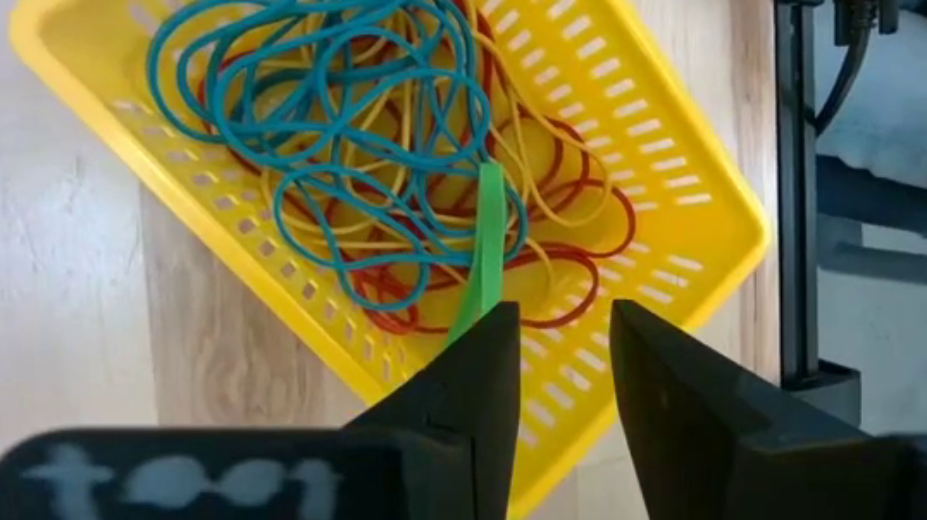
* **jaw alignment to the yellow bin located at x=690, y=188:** right: 1.6 inches / up: 0.4 inches
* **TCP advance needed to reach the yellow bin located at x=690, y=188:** 2.6 inches
